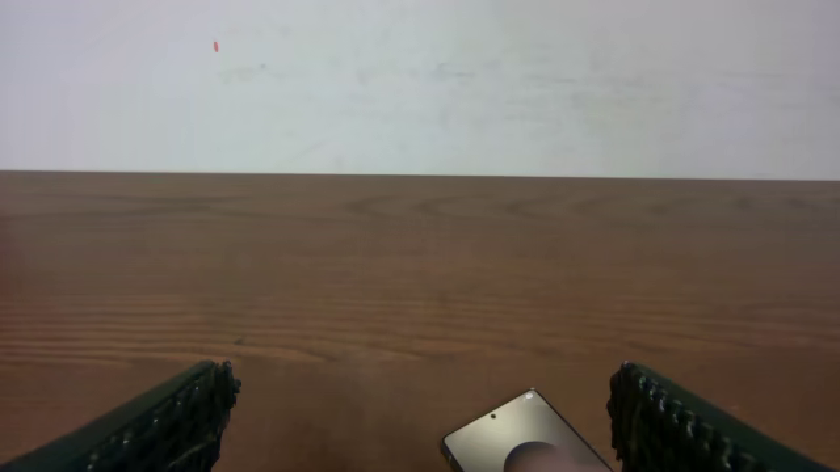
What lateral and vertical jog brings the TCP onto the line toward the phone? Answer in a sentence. The gripper is lined up with the phone once it moves 2.3 inches right and 5.9 inches down.
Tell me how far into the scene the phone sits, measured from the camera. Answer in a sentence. In camera coordinates, the phone has a depth of 10.1 inches.
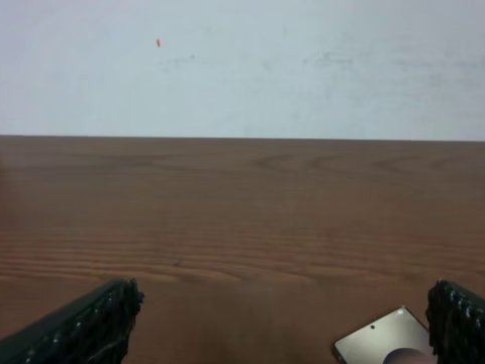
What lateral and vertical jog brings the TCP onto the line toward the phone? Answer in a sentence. The gripper is lined up with the phone once it moves 3.3 inches right and 6.0 inches down.
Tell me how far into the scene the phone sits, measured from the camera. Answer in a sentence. In camera coordinates, the phone has a depth of 10.0 inches.
